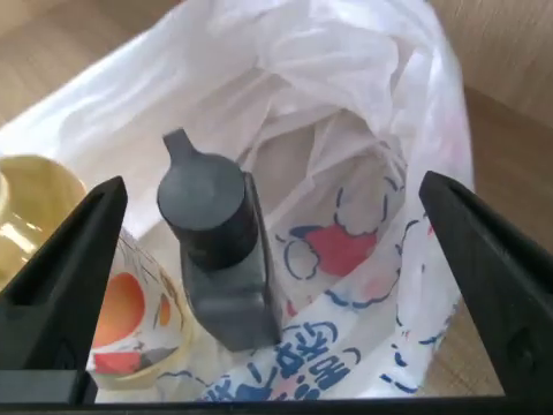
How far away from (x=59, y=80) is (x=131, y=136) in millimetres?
209

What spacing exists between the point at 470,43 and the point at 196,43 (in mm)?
185

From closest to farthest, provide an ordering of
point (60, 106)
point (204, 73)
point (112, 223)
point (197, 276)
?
point (112, 223), point (197, 276), point (60, 106), point (204, 73)

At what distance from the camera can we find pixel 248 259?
0.528ft

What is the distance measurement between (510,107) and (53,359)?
30.4 centimetres

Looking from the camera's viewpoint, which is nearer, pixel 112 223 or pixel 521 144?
pixel 112 223

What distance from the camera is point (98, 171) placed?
0.232 m

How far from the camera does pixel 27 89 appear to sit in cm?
37.0

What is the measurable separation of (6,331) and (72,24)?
1.580ft

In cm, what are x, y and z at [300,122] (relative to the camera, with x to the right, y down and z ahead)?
(1.8, -6.5, 29.1)

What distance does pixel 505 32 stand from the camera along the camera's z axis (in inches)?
9.67

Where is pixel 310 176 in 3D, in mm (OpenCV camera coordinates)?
(24, -22, 275)

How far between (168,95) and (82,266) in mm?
186

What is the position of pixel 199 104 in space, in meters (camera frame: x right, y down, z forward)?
(-0.055, -0.074, 0.266)

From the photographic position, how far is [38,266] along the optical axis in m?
0.081

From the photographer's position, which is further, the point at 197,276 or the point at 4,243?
the point at 197,276

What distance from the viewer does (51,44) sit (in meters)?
0.412

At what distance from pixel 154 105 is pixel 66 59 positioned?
235 millimetres

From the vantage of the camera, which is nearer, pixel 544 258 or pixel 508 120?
pixel 544 258

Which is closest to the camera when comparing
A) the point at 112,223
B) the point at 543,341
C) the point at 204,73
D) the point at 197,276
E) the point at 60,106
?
the point at 543,341

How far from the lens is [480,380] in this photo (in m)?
0.212

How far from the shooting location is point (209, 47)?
243 mm

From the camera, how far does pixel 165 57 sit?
233 mm
